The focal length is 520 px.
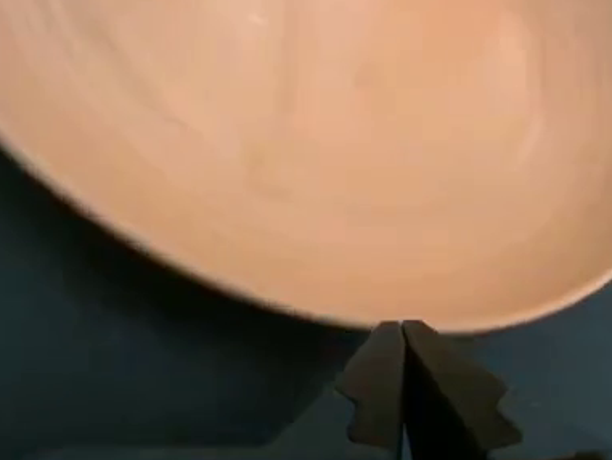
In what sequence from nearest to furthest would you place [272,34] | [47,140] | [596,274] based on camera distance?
[47,140], [596,274], [272,34]

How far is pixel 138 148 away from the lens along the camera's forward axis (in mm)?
129

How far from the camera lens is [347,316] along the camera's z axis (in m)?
0.108

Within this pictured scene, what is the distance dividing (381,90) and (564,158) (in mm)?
65

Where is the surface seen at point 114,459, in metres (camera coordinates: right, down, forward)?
(-0.013, 0.015, 0.035)

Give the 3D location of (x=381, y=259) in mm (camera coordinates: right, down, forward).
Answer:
(20, 8, 133)

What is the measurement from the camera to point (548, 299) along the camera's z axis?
0.123 m

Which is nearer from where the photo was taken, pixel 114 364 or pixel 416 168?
pixel 114 364

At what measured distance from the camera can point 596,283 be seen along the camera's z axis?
0.126 metres

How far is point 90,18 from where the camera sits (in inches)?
5.38

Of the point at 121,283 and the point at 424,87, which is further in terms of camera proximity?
the point at 424,87

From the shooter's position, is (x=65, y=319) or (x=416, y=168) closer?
(x=65, y=319)

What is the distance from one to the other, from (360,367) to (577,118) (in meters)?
0.142

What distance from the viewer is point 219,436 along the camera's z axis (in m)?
0.118

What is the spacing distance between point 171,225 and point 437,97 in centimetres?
10.3

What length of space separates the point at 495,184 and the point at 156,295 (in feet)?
0.351

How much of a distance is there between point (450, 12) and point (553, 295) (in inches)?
4.37

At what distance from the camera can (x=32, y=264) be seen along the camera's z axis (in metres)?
0.120

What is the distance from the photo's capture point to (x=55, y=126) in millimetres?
111

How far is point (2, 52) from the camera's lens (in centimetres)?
11.1

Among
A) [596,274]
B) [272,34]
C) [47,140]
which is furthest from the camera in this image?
[272,34]

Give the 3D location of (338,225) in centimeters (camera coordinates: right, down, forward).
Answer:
(0.9, -0.1, 14.0)

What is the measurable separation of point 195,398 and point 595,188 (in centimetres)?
13.3
